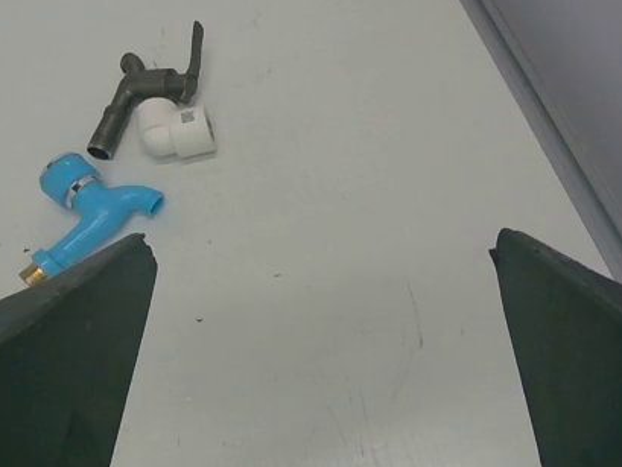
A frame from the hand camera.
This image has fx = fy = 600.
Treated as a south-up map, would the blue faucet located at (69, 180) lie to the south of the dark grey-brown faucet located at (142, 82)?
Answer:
No.
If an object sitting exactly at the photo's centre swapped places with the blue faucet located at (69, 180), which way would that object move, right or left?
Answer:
Left.
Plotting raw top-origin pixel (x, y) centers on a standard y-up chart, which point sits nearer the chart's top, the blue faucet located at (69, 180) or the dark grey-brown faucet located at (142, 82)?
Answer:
The blue faucet.
